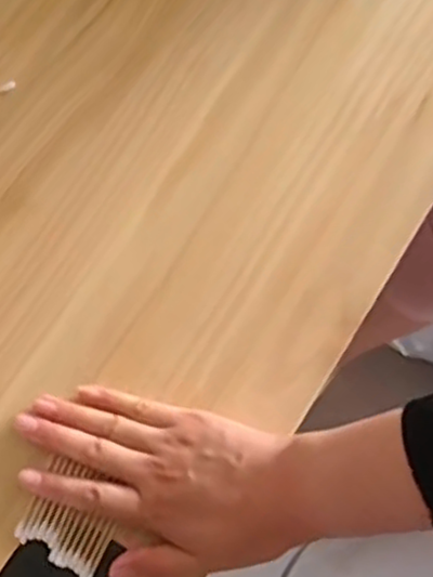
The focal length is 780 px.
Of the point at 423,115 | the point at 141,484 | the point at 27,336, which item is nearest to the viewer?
the point at 141,484

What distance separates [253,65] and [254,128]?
4.9 cm

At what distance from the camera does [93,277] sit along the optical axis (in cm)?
52.7

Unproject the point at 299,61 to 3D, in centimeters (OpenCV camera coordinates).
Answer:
(5.8, -16.3, 58.3)

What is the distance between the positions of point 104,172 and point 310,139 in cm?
14.6

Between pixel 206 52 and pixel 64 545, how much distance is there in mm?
355

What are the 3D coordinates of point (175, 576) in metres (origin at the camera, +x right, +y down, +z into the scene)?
(-0.024, 0.169, 0.453)

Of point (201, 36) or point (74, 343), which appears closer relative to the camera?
point (74, 343)

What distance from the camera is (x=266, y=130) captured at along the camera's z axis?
0.57 m

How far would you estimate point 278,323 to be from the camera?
0.53 metres

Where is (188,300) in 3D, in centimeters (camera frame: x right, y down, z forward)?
(-2.0, 0.8, 53.2)

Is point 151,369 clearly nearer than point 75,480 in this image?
No

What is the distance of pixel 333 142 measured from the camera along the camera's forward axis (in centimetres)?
56.5

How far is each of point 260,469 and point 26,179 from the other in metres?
0.25

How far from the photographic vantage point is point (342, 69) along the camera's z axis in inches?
22.96

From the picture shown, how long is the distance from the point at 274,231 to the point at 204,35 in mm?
157

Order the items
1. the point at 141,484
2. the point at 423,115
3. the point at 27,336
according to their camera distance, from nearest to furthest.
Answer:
the point at 141,484
the point at 27,336
the point at 423,115

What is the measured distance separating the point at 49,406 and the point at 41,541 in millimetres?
83

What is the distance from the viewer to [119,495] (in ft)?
1.50

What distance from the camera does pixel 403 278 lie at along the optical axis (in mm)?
730

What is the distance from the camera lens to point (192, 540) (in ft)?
1.47

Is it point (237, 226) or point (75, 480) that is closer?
point (75, 480)

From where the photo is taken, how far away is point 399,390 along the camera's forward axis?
96.1cm
